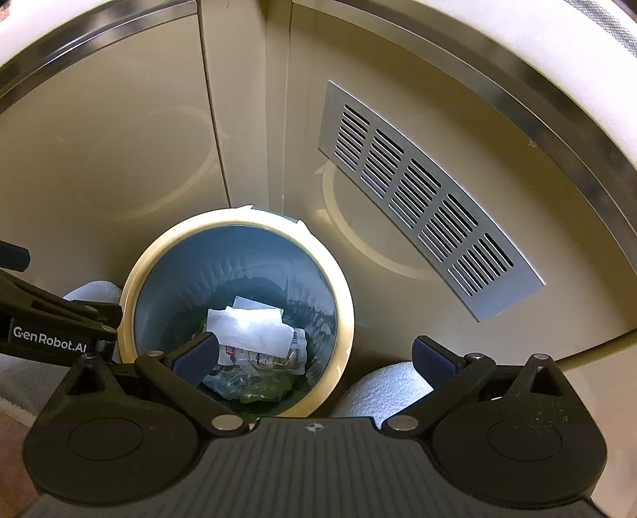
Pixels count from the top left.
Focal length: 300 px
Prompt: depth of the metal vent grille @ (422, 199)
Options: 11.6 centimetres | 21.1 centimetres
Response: 21.1 centimetres

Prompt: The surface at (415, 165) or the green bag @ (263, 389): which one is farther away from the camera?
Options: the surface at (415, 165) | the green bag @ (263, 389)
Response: the green bag @ (263, 389)

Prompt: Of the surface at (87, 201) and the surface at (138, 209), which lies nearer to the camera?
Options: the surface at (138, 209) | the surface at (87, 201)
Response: the surface at (87, 201)

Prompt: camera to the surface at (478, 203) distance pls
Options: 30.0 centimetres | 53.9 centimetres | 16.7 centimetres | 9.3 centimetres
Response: 16.7 centimetres

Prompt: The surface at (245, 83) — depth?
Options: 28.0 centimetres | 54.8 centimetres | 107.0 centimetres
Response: 28.0 centimetres

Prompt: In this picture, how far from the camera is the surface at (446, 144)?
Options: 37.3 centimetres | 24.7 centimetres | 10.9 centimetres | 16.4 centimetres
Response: 16.4 centimetres

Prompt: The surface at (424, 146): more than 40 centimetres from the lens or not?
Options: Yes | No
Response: No

